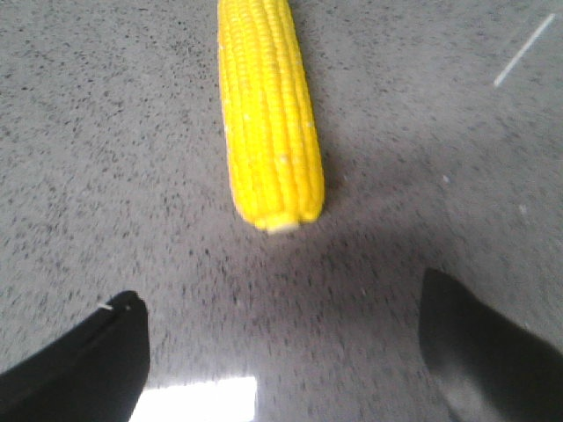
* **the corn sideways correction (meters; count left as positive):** 0.008
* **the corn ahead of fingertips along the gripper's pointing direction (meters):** 0.119
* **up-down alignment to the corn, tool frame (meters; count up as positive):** 0.027
